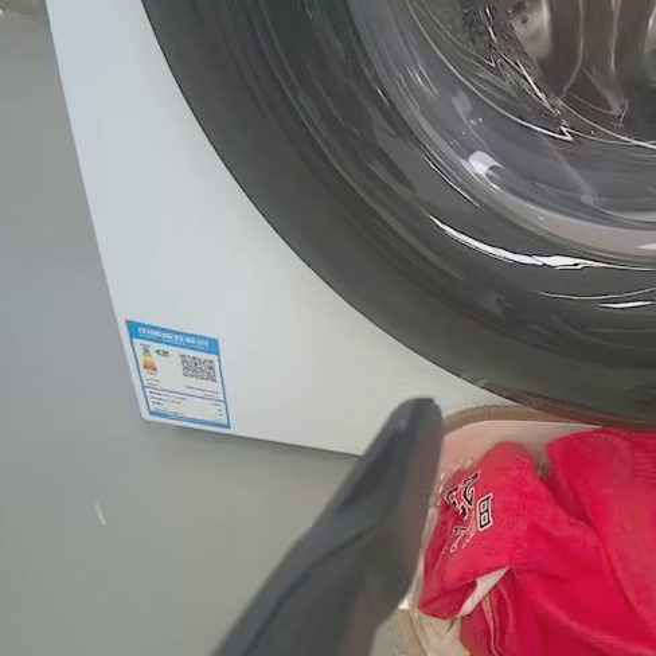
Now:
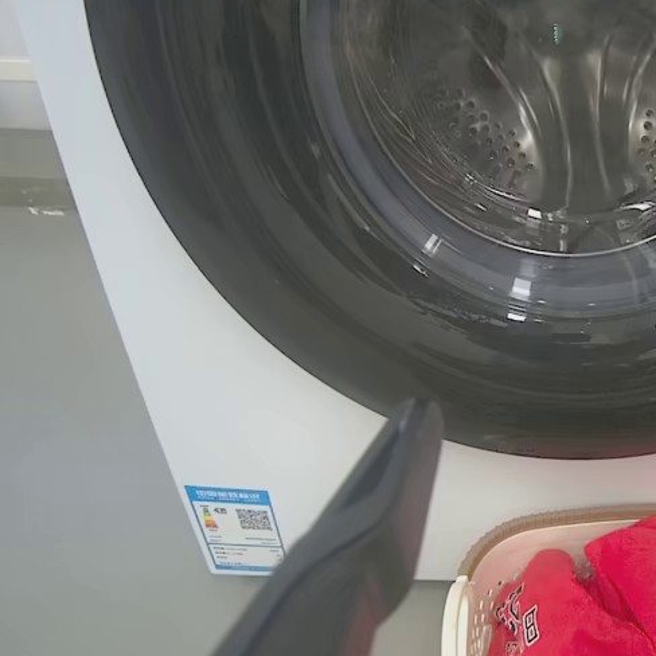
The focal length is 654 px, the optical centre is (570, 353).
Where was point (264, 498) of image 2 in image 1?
[212, 346]
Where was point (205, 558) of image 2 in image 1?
[139, 403]
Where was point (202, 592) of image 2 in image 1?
[133, 438]
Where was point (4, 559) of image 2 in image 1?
out of view
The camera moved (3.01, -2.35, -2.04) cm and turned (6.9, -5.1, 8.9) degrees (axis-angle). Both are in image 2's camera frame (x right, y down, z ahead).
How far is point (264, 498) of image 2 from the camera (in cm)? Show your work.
Match in image 1: (212, 346)
Lens distortion: small
Corrected for the turn = (212, 346) rotated by (-6.9, 5.1, -8.9) degrees = (290, 473)
Shift in x = 290 - 264 = 26 px
Pixels from centre = 290 - 570 = -280 px
Depth = (focal length * move right - pixels from centre * move ahead) / shift = (654 * 3.01 - (-280) * (-2.04)) / 26 = (1968.54 - 571.2) / 26 = 1397.34 / 26 = 53.7 cm
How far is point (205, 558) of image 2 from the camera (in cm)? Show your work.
Match in image 1: (139, 403)
Lens distortion: too large to triangulate
Depth by eye ~ 59.3 cm
